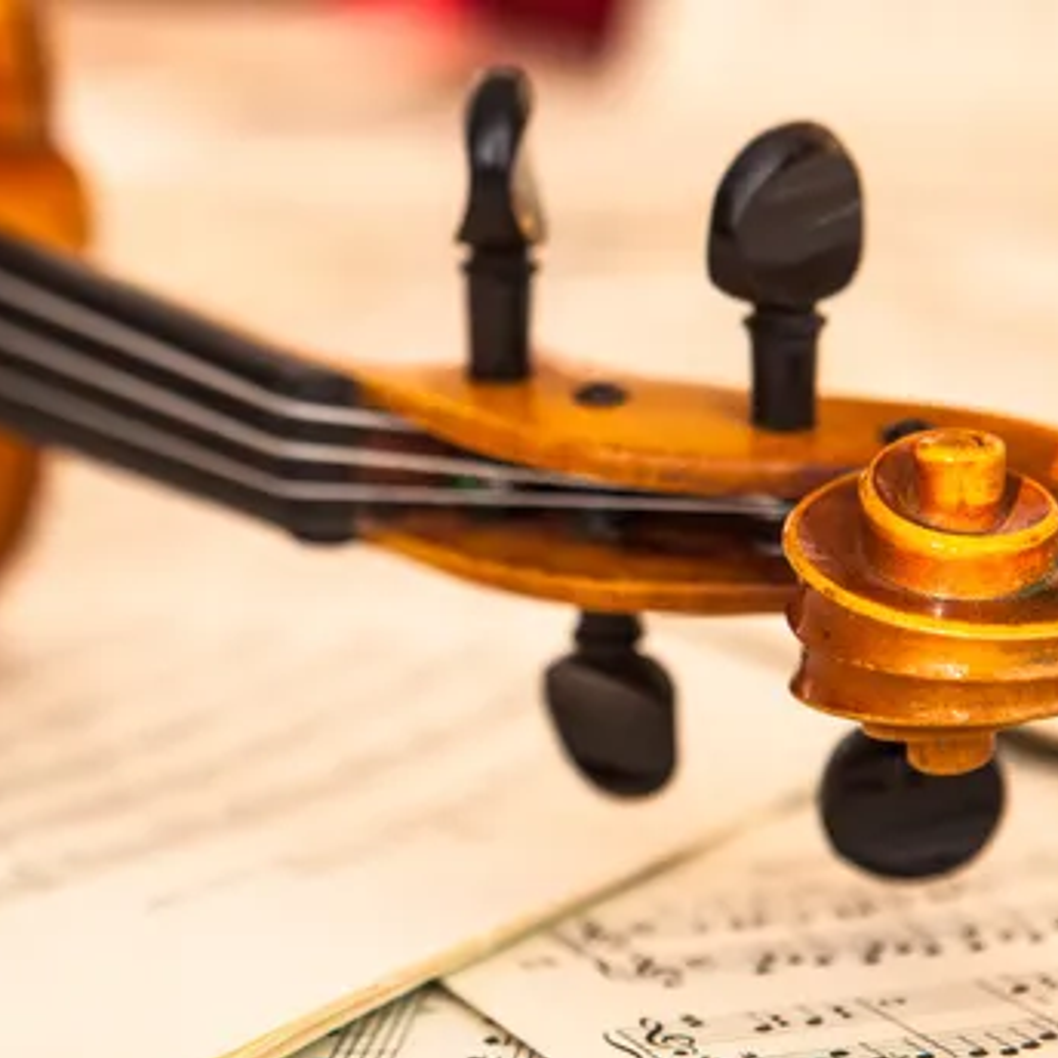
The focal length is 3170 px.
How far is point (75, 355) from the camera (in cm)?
45.3
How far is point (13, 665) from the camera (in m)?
0.541
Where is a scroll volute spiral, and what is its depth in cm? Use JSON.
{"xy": [991, 585], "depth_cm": 34.1}
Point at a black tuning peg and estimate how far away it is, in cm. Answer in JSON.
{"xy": [499, 226], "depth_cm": 40.1}
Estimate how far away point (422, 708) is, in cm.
50.7
